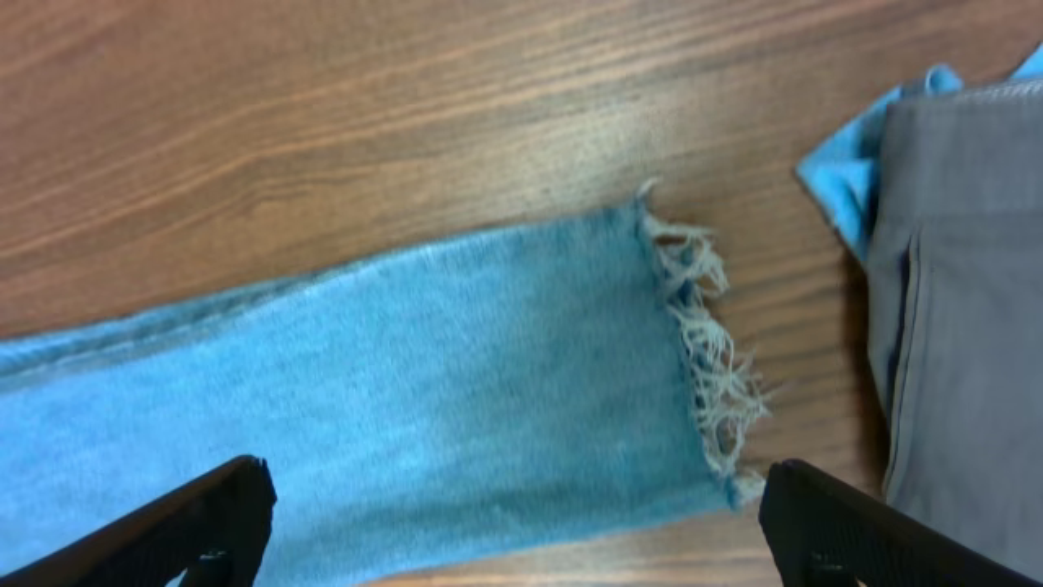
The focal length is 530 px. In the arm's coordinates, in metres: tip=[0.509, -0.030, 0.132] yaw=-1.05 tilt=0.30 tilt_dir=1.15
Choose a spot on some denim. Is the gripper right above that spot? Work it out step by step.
Denim: at (453, 380)
Going straight down, the gripper lands at: (574, 315)
Error right in the image ≈ -0.055 m
Error up in the image ≈ -0.033 m
Image right, in the arm's axes = (cos(yaw), sin(yaw)) = (cos(-1.05), sin(-1.05)) = (0.498, -0.867)
Image up, in the arm's axes = (-sin(yaw), cos(yaw)) = (0.867, 0.498)
Move = error right * image right + error up * image up = -0.055 * (0.498, -0.867) + (-0.033) * (0.867, 0.498) = (-0.056, 0.031) m
Goal = tip + move = (0.509, -0.030) + (-0.056, 0.031) = (0.453, 0.001) m
Distance to move = sqrt((-0.056)^2 + 0.031^2) = 0.064 m
Lined up (within 0.02 m)? 0.064 >= 0.02, so no
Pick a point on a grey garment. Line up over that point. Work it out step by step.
Grey garment: at (954, 268)
Going straight down, the gripper lands at: (574, 315)
Error right in the image ≈ 0.121 m
Error up in the image ≈ 0.030 m
Image right, in the arm's axes = (cos(yaw), sin(yaw)) = (cos(-1.05), sin(-1.05)) = (0.498, -0.867)
Image up, in the arm's axes = (-sin(yaw), cos(yaw)) = (0.867, 0.498)
Move = error right * image right + error up * image up = 0.121 * (0.498, -0.867) + 0.030 * (0.867, 0.498) = (0.086, -0.090) m
Goal = tip + move = (0.509, -0.030) + (0.086, -0.090) = (0.595, -0.120) m
Distance to move = sqrt(0.086^2 + (-0.090)^2) = 0.124 m
Lined up already (within 0.02 m)? 0.124 >= 0.02, so no
